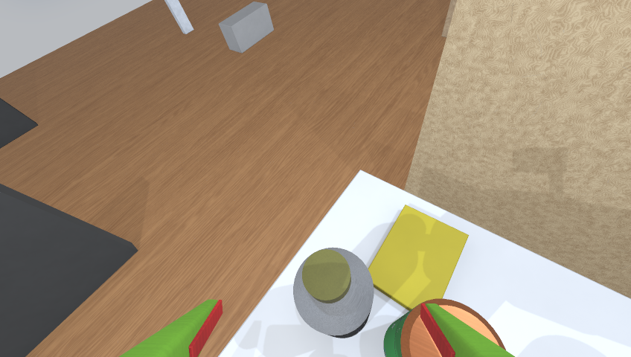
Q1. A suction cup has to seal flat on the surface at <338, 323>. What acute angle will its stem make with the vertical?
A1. 58 deg

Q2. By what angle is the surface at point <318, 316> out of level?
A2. 58 deg

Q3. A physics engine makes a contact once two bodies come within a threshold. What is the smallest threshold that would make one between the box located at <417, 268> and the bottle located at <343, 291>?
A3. 0.5 cm

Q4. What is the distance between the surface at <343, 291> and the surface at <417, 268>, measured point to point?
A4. 15.4 cm

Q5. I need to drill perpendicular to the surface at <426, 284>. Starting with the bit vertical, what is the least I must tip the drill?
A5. 0 deg

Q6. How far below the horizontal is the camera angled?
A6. 55 deg

